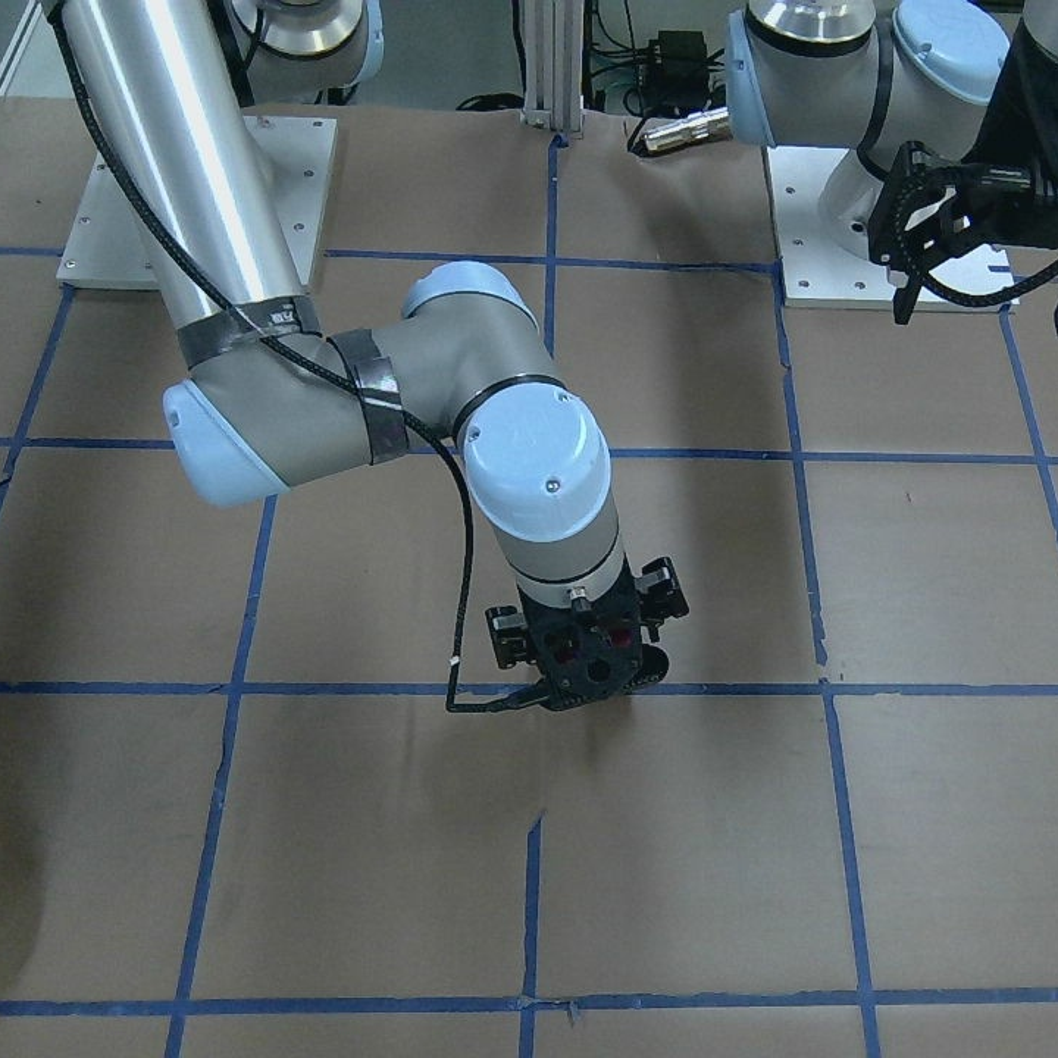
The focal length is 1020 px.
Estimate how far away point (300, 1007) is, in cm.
72.7
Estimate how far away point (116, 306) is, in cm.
103.9
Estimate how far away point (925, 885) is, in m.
0.790
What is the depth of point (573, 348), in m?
1.033
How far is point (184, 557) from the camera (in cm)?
90.0
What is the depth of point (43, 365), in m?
0.993
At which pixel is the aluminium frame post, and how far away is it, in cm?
(554, 30), 109.0 cm
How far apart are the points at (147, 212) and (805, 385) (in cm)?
64.9
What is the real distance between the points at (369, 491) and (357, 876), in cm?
34.4
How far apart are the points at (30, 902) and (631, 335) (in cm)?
71.2
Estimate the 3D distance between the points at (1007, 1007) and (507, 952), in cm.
36.7
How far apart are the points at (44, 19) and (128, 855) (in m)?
0.567
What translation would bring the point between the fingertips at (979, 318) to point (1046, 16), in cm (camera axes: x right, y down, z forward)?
-2.9, -8.9, -16.4
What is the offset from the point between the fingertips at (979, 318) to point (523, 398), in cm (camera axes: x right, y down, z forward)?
-25.7, 5.1, -3.2
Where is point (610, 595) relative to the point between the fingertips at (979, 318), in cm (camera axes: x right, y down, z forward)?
-21.2, 16.3, 7.8
